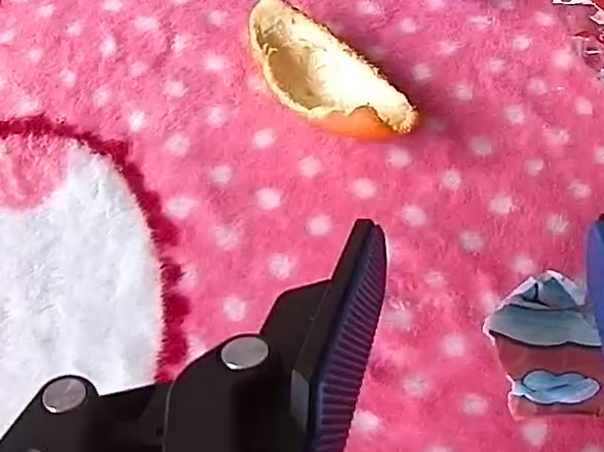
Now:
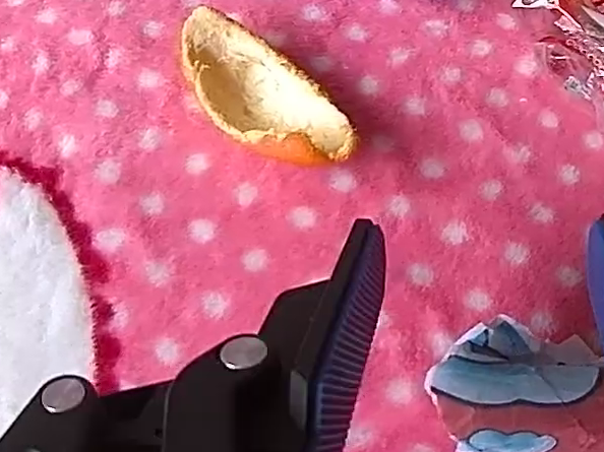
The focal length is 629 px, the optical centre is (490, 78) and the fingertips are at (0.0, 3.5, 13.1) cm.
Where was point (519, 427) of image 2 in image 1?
[568, 367]
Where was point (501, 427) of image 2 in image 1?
[553, 367]
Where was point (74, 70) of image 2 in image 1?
[142, 53]
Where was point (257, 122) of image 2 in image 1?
[320, 101]
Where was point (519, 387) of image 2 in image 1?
[569, 330]
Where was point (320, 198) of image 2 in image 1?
[379, 171]
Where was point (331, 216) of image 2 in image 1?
[390, 187]
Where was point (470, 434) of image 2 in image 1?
[524, 374]
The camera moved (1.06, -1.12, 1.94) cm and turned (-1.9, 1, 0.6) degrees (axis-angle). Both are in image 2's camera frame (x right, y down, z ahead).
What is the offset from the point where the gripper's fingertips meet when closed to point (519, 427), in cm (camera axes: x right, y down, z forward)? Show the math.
Match in image 1: (568, 367)
Lens distortion: too large to triangulate
Estimated depth ~ 12.1 cm
Right of the camera ~ 0.6 cm
Down from the camera ~ 7.6 cm
Offset = (right, down, depth) - fingertips = (0.6, 7.6, 12.1) - (0.0, 3.5, 13.1) = (0.6, 4.1, -1.0) cm
If I closed now, would that point be between the fingertips? no
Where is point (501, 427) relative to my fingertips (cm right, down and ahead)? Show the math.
Match in image 1: (553, 367)
Lens distortion: too large to triangulate
Estimated depth ~ 12.0 cm
Right of the camera ~ 0.2 cm
Down from the camera ~ 7.5 cm
Offset = (right, down, depth) - fingertips = (0.2, 7.5, 12.0) - (0.0, 3.5, 13.1) = (0.2, 4.0, -1.1) cm
If I closed now, would that point be between the fingertips? no
